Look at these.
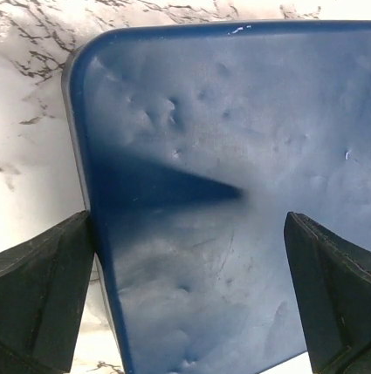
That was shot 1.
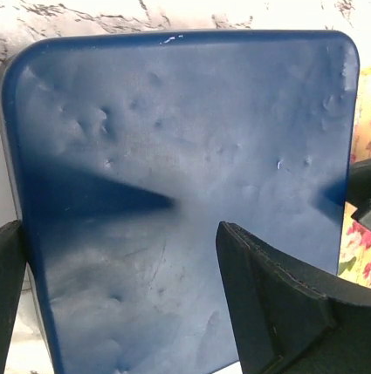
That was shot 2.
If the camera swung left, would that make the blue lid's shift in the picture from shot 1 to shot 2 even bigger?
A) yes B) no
B)
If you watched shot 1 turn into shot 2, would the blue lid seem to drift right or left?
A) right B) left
B)
